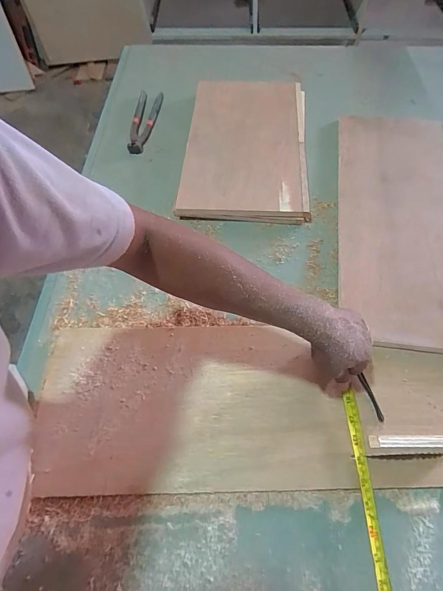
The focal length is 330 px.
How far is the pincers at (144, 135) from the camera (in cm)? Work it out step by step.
Endpoints: (159, 92), (141, 153)
Real size ≈ 15.0 cm
Size in the image = √((159 - 141)² + (153 - 92)²) = 64 px
Depth = focal length · real size / size in the image = 330 · 15.0 / 64 = 77.3 cm
